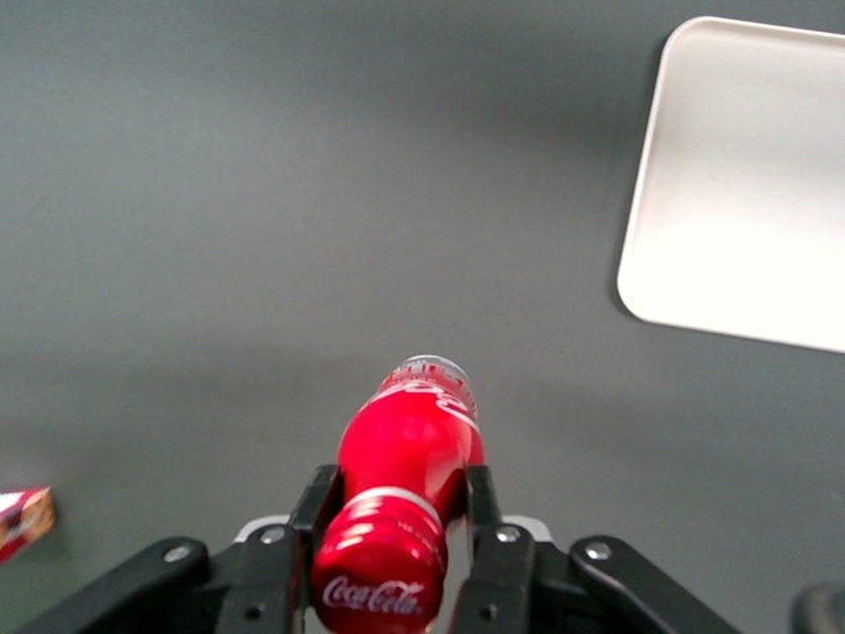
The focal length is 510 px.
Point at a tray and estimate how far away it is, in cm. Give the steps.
Position in the image: (746, 178)
Opposite edges: (727, 333), (770, 26)
Size in the image = √((770 − 727)² + (333 − 26)²) = 310 px
Real size ≈ 27.1 cm
Distance = focal length × real size ÷ size in the image = 510 × 27.1 ÷ 310 = 44.6 cm
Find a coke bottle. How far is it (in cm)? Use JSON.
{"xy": [403, 456], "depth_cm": 13.7}
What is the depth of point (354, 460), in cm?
14.3
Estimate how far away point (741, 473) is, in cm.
49.1
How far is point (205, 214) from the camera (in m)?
0.478
